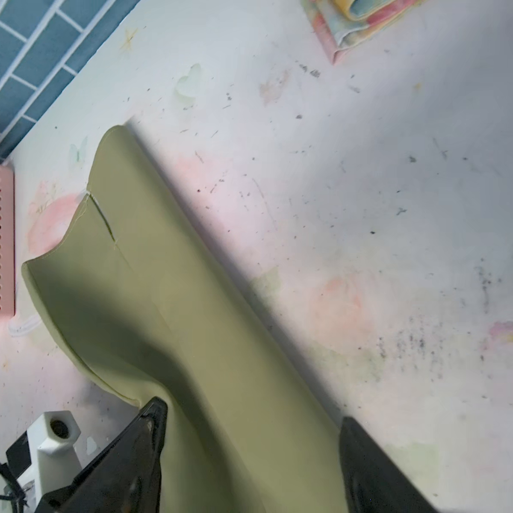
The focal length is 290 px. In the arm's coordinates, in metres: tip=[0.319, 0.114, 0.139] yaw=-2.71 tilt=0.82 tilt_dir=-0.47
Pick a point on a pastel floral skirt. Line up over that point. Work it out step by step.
Pastel floral skirt: at (361, 22)
Spot straight below the gripper: (338, 369)
Offset right in the image ~ 0.030 m
Offset up in the image ~ 0.222 m
Image right, in the arm's axes = (cos(yaw), sin(yaw)) = (cos(-2.71), sin(-2.71)) = (-0.908, -0.418)
Image up, in the arm's axes = (-sin(yaw), cos(yaw)) = (0.418, -0.908)
Move = offset right * image right + offset up * image up = 0.030 * (-0.908, -0.418) + 0.222 * (0.418, -0.908) = (0.066, -0.214) m
Target = tip + move = (0.319, 0.114) + (0.066, -0.214) = (0.385, -0.100) m
Length of the move = sqrt(0.066**2 + (-0.214)**2) = 0.224 m
Already lined up (within 0.02 m)? 0.224 >= 0.02, so no
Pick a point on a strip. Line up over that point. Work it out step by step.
Strip: at (178, 311)
Spot straight below the gripper: (338, 369)
Offset right in the image ~ -0.125 m
Offset up in the image ~ 0.038 m
Image right, in the arm's axes = (cos(yaw), sin(yaw)) = (cos(-2.71), sin(-2.71)) = (-0.908, -0.418)
Image up, in the arm's axes = (-sin(yaw), cos(yaw)) = (0.418, -0.908)
Move = offset right * image right + offset up * image up = -0.125 * (-0.908, -0.418) + 0.038 * (0.418, -0.908) = (0.129, 0.018) m
Target = tip + move = (0.319, 0.114) + (0.129, 0.018) = (0.448, 0.132) m
Length of the move = sqrt(0.129**2 + 0.018**2) = 0.130 m
Already lined up (within 0.02 m)? 0.130 >= 0.02, so no
